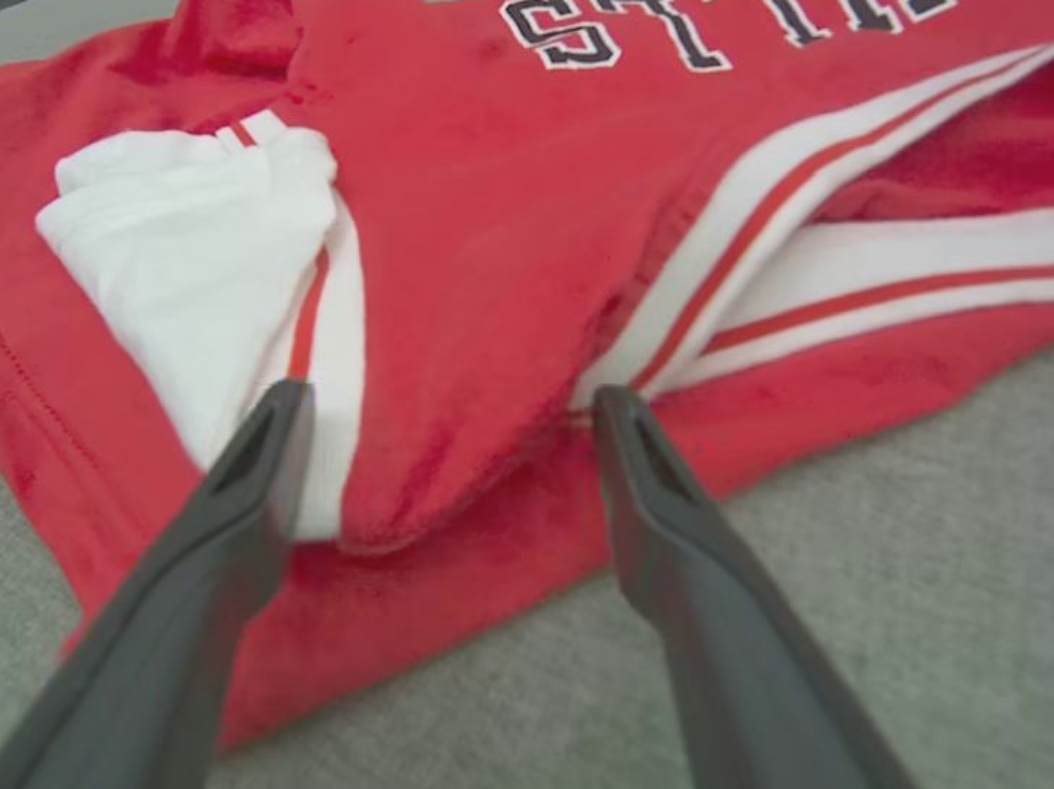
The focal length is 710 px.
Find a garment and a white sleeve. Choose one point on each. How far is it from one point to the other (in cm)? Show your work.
Garment: pixel (551, 169), depth: about 16.2 cm
White sleeve: pixel (188, 241), depth: about 16.6 cm
Difference in the image plane: about 8.6 cm
Depth difference = 16.6 - 16.2 = 0.4 cm
Straight-line distance = sqrt(difference in the image plane^2 + depth difference^2) = sqrt(8.6^2 + 0.4^2) = 8.6 cm
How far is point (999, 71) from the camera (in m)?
0.135
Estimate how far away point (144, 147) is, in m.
0.205
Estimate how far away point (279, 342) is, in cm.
13.5
